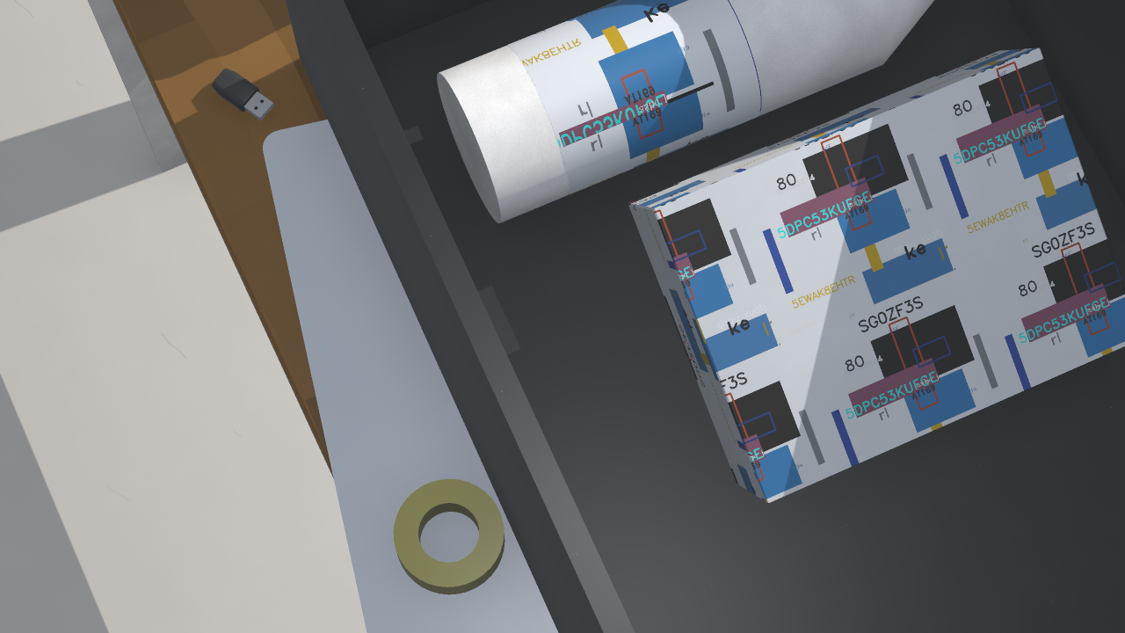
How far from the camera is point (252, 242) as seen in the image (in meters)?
1.231

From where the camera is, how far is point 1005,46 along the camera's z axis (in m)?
1.269

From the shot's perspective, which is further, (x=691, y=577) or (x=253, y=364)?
(x=253, y=364)

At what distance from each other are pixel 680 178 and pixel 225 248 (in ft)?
2.471

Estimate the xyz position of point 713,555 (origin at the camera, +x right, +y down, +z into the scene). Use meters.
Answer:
(0.080, 0.127, 1.171)

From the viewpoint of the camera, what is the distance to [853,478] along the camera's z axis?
3.888ft

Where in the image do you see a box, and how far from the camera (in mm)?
[886,272], 1126 mm

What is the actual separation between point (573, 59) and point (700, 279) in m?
0.146

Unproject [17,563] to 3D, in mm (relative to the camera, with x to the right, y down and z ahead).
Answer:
(-448, 203, 1813)

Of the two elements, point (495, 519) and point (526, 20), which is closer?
point (495, 519)

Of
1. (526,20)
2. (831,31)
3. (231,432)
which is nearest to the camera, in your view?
(831,31)

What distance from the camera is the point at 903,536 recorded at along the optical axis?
1.175m

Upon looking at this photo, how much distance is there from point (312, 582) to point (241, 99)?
0.657 meters

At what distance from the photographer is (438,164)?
1243 millimetres

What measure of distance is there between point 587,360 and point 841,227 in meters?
0.169

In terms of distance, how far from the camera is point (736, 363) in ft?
3.662

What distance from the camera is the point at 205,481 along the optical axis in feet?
6.026

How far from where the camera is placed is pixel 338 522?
182.6 cm
